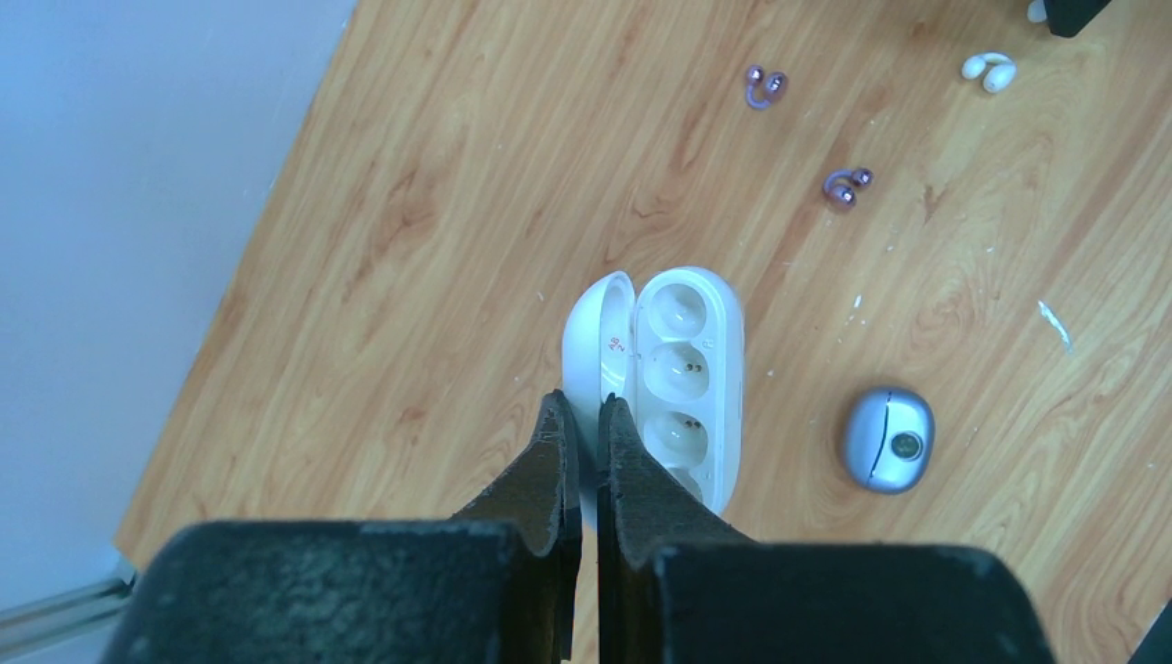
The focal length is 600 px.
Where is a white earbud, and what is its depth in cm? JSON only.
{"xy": [998, 76], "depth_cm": 34.9}
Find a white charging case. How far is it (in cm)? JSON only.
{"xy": [653, 349], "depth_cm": 14.8}
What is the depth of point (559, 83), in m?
0.458
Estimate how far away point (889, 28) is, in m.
0.381
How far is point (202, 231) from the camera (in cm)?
51.7
